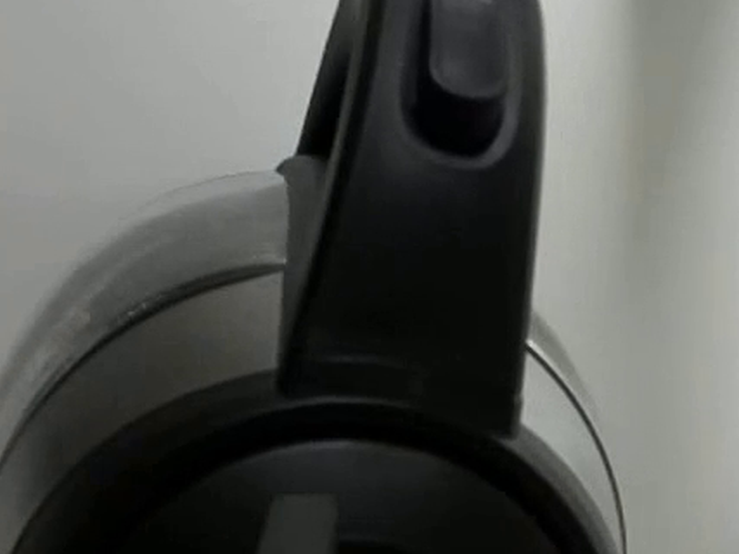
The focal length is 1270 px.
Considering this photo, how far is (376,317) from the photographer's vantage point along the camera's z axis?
19.8cm

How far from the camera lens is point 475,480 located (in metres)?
0.192

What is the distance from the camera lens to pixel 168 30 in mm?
413

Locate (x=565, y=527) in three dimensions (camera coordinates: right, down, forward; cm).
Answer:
(3.1, 4.0, 19.7)

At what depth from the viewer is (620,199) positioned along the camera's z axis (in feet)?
1.428

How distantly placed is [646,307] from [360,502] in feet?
0.892

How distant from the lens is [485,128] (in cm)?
21.0

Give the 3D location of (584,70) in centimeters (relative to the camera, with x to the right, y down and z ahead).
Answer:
(7.2, -6.8, 42.8)

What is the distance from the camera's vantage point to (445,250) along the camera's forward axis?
7.98 inches

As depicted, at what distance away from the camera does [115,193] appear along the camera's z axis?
417 mm

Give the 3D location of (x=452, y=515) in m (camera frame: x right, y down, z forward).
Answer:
(0.013, 0.036, 0.191)

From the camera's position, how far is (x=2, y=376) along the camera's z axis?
15.89 inches

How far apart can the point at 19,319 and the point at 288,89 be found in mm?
115

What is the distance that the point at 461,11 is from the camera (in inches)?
8.71

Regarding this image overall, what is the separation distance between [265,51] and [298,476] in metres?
0.251

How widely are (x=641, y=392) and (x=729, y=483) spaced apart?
0.050 meters

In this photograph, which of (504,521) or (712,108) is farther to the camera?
(712,108)

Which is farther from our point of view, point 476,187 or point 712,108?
point 712,108

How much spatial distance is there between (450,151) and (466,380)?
3.8 centimetres

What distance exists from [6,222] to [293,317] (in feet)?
0.795
